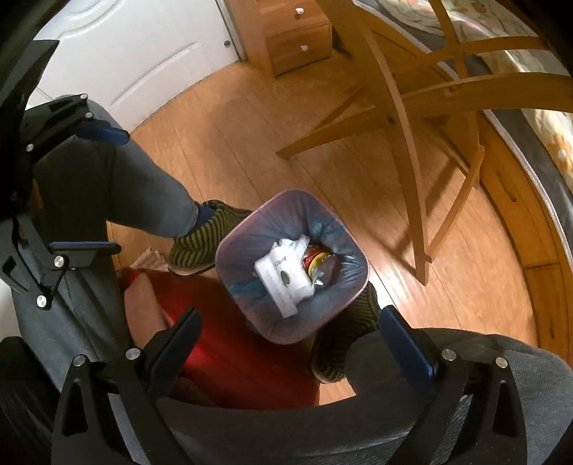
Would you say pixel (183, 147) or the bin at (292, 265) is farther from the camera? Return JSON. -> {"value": "pixel (183, 147)"}
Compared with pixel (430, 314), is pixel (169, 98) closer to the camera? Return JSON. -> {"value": false}
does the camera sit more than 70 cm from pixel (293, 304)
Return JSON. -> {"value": false}
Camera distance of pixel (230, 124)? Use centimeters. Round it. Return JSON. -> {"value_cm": 82}
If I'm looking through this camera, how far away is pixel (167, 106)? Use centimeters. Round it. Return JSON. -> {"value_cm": 92}
